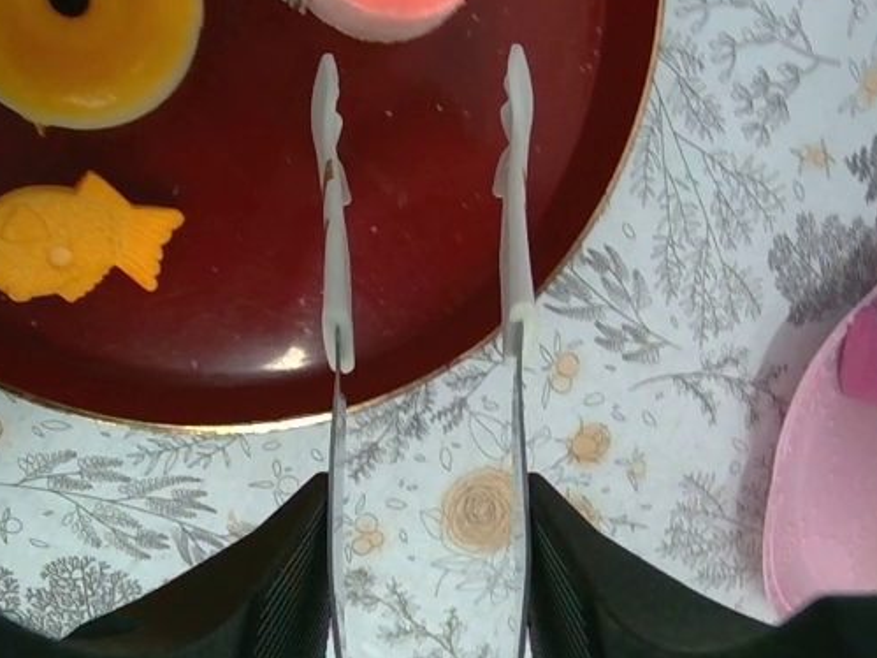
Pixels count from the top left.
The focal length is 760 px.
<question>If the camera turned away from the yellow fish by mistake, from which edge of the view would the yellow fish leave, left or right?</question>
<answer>left</answer>
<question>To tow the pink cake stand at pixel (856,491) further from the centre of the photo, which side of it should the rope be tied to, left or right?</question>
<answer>right</answer>
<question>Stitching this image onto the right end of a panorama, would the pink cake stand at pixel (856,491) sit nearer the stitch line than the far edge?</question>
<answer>no</answer>
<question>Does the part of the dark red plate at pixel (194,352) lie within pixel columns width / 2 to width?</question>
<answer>no</answer>
